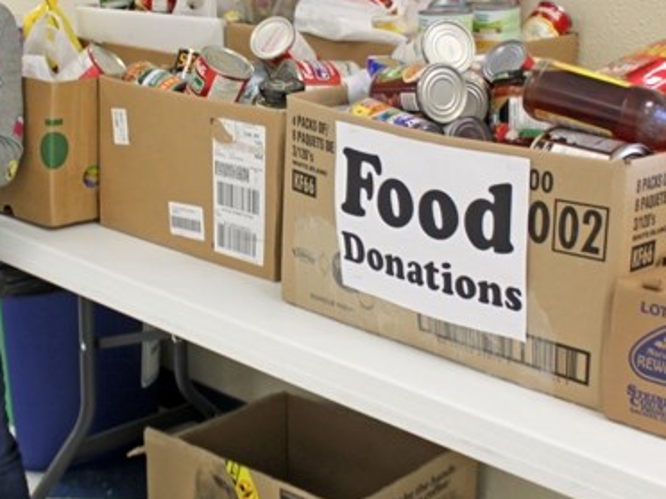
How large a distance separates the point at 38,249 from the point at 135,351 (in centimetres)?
83

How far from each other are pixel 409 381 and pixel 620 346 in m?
0.24

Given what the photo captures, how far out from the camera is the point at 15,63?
1.84 meters

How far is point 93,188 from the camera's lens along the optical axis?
1.95 meters

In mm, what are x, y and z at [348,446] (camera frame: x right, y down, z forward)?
(28, 372, 2350)

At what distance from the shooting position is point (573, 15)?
204 cm

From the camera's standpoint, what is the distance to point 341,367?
1435mm

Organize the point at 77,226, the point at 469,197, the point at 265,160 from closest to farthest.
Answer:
the point at 469,197 → the point at 265,160 → the point at 77,226

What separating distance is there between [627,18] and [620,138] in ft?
2.37

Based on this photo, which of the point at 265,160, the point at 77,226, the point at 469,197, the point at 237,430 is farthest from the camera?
the point at 237,430

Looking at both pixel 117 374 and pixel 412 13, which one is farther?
pixel 117 374

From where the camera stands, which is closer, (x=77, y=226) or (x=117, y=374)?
(x=77, y=226)

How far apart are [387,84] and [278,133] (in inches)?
6.5

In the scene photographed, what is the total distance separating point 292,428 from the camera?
2.42m

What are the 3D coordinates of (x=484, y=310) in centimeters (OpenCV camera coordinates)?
(17, 7, 138)

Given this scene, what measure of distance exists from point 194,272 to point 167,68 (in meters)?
0.38

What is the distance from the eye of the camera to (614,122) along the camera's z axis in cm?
131

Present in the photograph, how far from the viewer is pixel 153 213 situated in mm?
1866

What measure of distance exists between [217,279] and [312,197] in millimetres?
251

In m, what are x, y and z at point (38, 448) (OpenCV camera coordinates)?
(-0.61, 0.41, 2.58)

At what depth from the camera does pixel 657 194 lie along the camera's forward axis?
130 cm

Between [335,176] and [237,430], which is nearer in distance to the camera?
[335,176]

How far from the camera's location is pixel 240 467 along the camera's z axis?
2088mm
